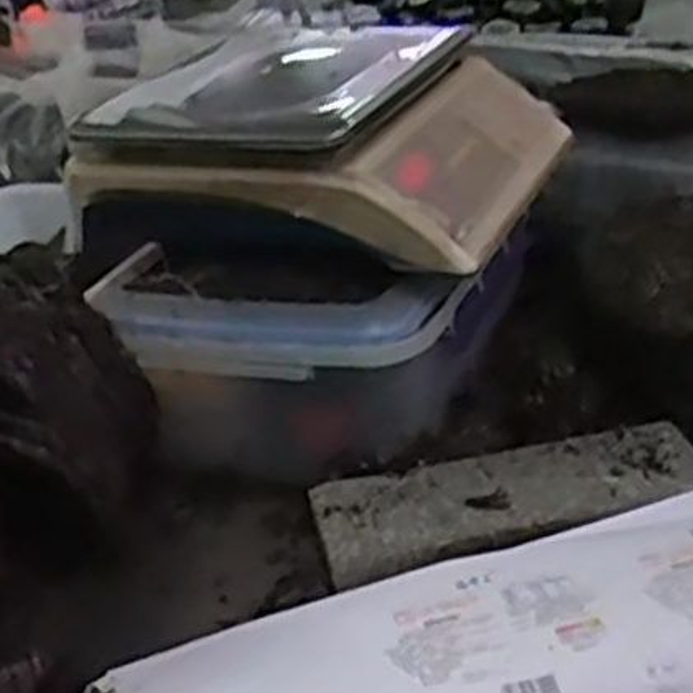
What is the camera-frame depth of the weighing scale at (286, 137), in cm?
96.8
